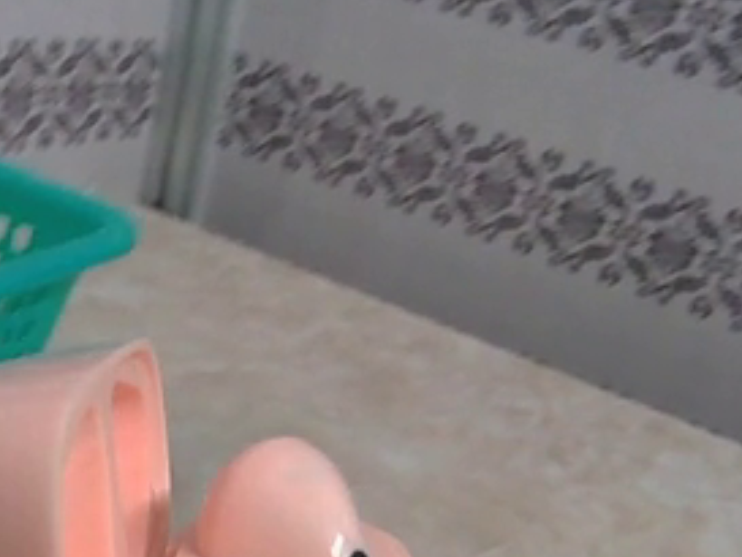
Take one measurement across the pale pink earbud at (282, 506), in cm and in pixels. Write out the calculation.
Real size ≈ 1.2 cm
Opposite edges: (210, 491), (359, 523)
Apparent size = √((359 − 210)² + (523 − 491)²) = 152 px
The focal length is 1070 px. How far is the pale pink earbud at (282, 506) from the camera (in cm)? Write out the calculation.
Depth = focal length × real size ÷ apparent size = 1070 × 1.2 ÷ 152 = 8.4 cm
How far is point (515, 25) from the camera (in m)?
0.666
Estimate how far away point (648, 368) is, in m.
0.684
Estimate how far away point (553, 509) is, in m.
0.475
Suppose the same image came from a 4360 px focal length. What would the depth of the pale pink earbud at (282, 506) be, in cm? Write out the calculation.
Depth = focal length × real size ÷ apparent size = 4360 × 1.2 ÷ 152 = 34.4 cm
